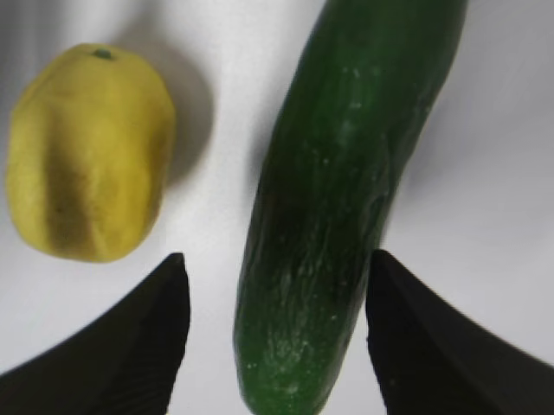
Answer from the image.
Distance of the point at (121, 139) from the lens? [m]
approx. 0.111 m
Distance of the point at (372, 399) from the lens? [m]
approx. 0.187 m
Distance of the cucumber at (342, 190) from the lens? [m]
approx. 0.103 m
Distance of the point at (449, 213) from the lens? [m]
approx. 0.145 m
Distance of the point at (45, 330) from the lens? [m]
approx. 0.204 m
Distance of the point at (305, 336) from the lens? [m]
approx. 0.112 m
